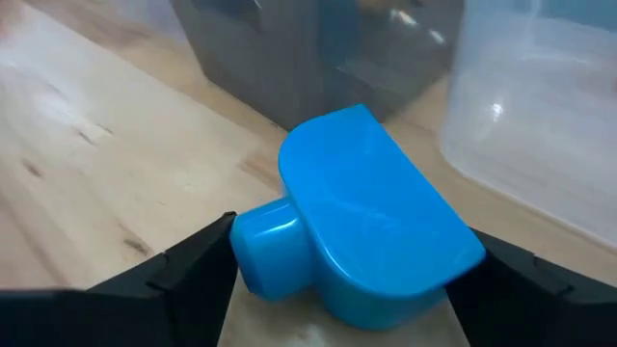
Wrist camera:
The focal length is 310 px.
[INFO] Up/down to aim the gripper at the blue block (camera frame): up
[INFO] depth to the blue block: 0.081 meters
